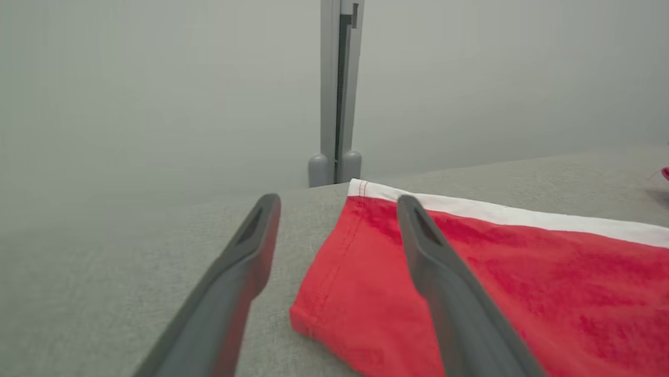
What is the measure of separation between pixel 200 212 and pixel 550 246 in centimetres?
30.6

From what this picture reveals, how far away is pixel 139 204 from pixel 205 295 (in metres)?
0.622

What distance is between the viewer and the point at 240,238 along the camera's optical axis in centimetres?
8.2

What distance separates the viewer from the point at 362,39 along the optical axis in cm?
49.6

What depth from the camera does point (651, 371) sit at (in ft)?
0.513

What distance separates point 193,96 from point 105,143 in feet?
0.552

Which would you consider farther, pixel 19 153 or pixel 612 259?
pixel 19 153

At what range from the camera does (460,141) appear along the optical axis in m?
0.673

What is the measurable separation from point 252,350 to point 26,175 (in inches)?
22.74

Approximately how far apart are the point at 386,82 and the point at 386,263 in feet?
1.340

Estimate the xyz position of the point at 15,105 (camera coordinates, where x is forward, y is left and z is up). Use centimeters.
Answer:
(44.2, 46.9, 12.1)

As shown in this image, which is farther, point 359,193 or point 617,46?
point 617,46

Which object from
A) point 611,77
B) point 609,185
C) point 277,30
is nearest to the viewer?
point 609,185

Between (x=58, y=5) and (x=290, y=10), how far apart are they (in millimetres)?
301

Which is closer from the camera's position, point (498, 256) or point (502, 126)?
point (498, 256)

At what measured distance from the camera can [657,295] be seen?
0.625 feet

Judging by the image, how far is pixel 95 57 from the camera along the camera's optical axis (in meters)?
0.430

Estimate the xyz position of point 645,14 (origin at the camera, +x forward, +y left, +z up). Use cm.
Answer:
(56.9, -64.1, 35.8)

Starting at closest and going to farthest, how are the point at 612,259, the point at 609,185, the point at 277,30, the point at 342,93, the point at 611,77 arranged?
the point at 612,259 < the point at 609,185 < the point at 277,30 < the point at 342,93 < the point at 611,77

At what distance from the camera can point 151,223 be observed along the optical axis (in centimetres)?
29.5

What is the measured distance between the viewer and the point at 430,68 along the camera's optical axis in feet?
1.808

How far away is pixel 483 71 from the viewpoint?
22.68 inches

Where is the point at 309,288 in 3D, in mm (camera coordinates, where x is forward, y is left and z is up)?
(216, 17, -69)
